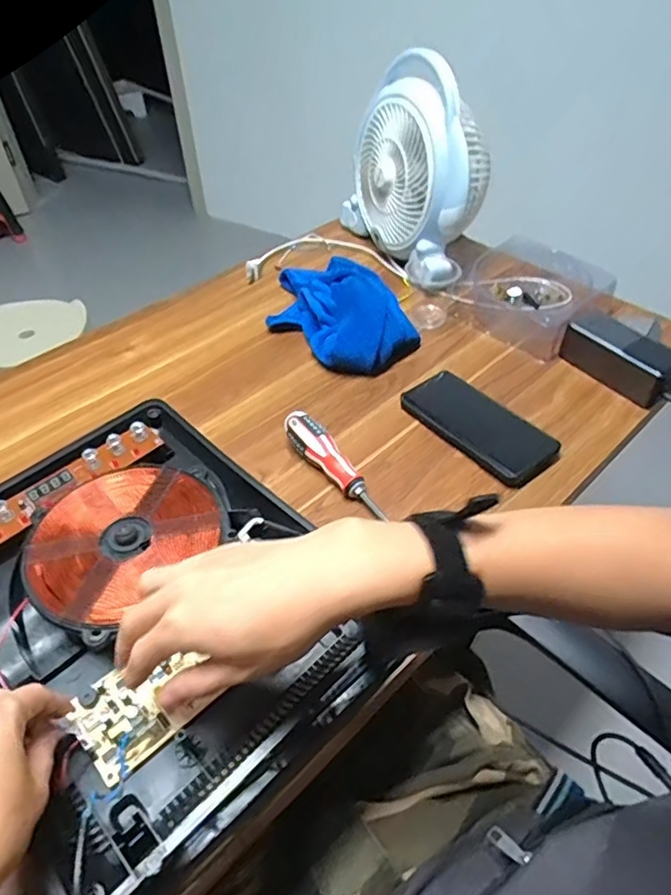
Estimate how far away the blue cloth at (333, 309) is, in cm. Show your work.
Edges: (267, 327), (416, 328)
Real size: about 19.4 cm
Size in pixels = sqrt((416 - 267)^2 + (328 - 327)^2) = 149 px
Focal length: about 590 px
Distance from the camera = focal length * real size / size in pixels = 590 * 19.4 / 149 = 76.8 cm
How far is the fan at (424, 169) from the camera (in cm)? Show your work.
Edges: (444, 57), (381, 251)
Real size: about 28.6 cm
Size in pixels = sqrt((444 - 381)^2 + (251 - 57)^2) = 204 px
Distance from the camera = focal length * real size / size in pixels = 590 * 28.6 / 204 = 82.7 cm
